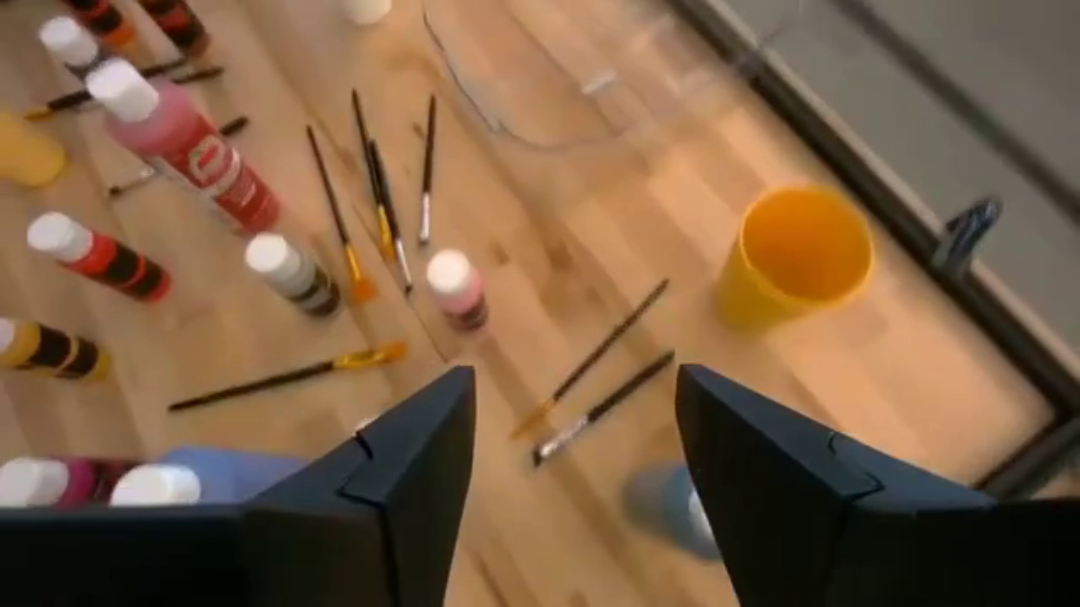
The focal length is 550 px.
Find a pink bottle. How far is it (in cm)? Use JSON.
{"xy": [159, 127], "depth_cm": 33.4}
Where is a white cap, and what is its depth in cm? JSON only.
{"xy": [156, 483], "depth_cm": 23.7}
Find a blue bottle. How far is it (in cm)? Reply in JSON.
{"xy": [199, 474], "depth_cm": 26.0}
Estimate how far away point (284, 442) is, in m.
0.40
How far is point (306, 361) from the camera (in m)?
0.42
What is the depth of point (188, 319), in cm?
43.5
